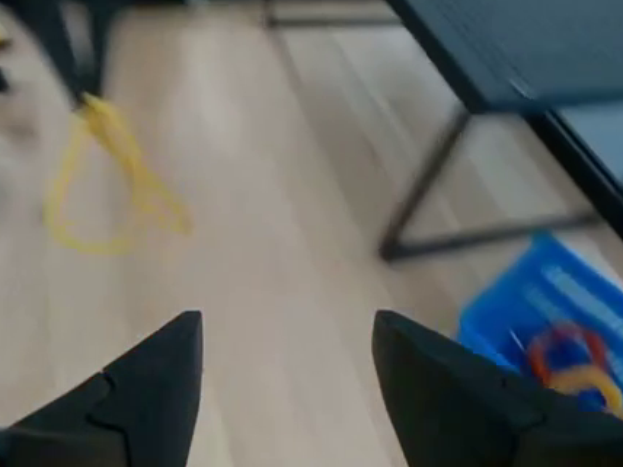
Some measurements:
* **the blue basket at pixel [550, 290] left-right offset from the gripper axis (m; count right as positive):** 0.206
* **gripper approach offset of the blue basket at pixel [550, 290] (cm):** 21.2
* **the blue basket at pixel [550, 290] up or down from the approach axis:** down
